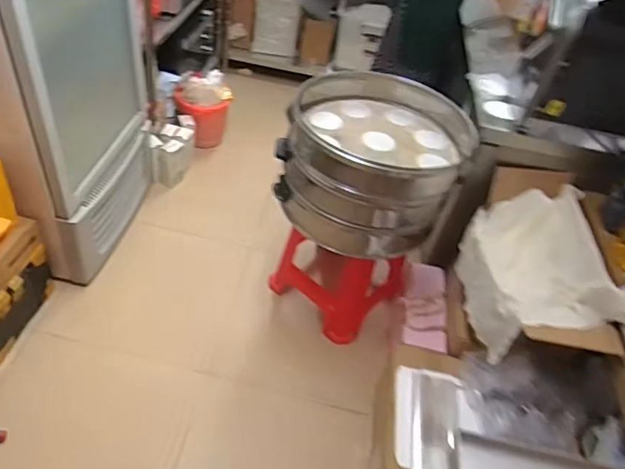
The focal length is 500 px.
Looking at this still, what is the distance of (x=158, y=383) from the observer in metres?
1.609

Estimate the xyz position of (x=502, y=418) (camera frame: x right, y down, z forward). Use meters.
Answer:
(0.495, 0.485, 1.373)

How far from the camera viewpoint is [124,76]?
1.767 metres

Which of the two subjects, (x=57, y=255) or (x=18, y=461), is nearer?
(x=18, y=461)

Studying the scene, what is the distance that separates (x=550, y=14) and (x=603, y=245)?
0.618m

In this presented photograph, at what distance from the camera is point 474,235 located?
153.8cm

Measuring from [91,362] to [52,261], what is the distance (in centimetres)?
39.0

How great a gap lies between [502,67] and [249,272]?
1.155 m

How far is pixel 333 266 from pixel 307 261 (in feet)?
0.807

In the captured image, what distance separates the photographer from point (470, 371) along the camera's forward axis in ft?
4.870

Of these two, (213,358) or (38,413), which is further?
(213,358)

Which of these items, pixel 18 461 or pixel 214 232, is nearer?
pixel 18 461

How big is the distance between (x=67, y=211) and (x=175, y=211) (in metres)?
0.670

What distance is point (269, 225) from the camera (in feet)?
7.453

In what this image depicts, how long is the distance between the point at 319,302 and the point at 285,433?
18.63 inches

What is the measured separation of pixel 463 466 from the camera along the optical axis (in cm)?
94.9

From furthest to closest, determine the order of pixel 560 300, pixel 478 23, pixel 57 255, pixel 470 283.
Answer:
pixel 478 23 > pixel 57 255 > pixel 470 283 > pixel 560 300

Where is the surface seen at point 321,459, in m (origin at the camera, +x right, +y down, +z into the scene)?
(0.022, 0.701, 1.579)

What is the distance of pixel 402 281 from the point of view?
184.2 cm

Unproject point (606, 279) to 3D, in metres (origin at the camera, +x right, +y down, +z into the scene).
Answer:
(0.703, 0.108, 1.270)

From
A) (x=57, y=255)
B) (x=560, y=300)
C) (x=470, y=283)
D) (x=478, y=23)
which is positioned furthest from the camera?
(x=478, y=23)

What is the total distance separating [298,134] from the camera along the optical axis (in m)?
1.445

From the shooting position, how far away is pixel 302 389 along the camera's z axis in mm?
1750
